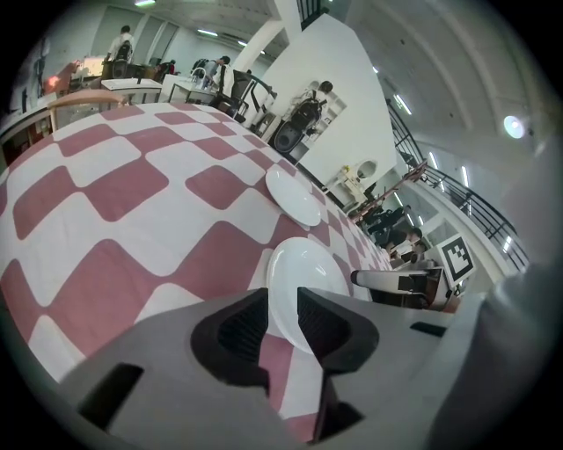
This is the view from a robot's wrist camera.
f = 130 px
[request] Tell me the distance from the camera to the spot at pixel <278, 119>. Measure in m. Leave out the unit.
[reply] 2.34
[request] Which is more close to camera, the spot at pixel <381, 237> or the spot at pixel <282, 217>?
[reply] spot at pixel <282, 217>
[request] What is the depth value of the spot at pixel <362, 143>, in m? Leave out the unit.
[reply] 2.73
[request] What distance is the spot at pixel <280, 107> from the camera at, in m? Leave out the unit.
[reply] 2.43
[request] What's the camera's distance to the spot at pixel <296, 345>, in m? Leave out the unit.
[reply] 0.11
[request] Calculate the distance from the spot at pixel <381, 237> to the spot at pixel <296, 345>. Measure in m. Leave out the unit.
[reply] 2.63
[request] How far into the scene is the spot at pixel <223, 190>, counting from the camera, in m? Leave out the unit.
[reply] 0.17
